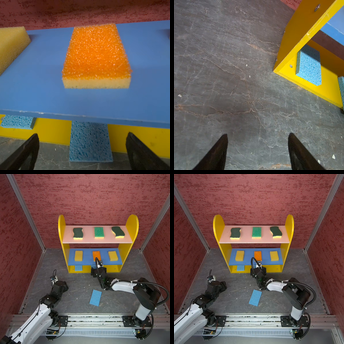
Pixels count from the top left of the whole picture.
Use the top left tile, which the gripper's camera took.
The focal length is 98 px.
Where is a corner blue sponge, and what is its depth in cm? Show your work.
Pixel: (17, 121)
Endpoints: (2, 121), (34, 123)
Span in pixels = √((34 − 2)² + (123 − 121)²) = 32 px
Real span ≈ 7.7 cm
Distance from the camera = focal length × real span / span in pixels = 98 × 7.7 / 32 = 23.6 cm
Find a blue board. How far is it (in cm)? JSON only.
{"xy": [34, 97], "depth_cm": 10.9}
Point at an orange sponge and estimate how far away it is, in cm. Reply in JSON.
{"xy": [95, 52], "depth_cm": 11.4}
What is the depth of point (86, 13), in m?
0.35
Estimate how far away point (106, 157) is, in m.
0.17
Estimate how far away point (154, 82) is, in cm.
10.4
